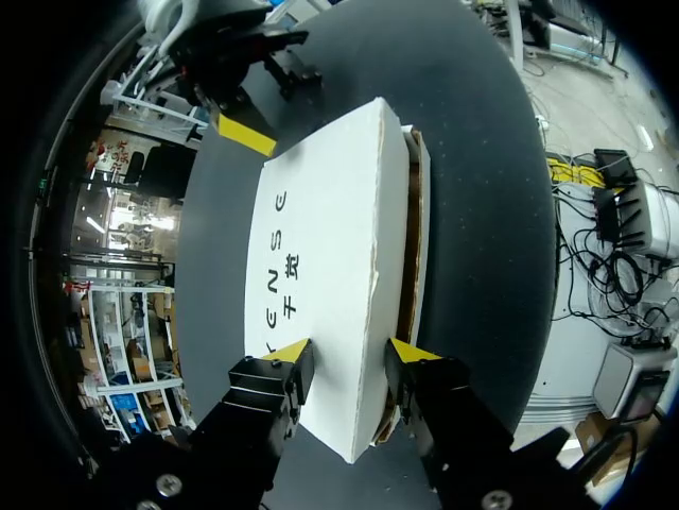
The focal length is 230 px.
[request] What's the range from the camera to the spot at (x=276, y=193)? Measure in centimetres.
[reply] I'd estimate 15.8 centimetres.
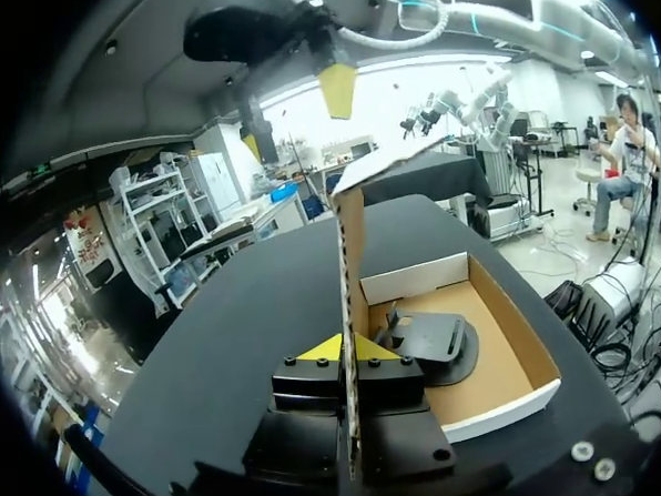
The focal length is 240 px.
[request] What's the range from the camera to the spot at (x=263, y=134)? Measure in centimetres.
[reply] I'd estimate 21.3 centimetres.
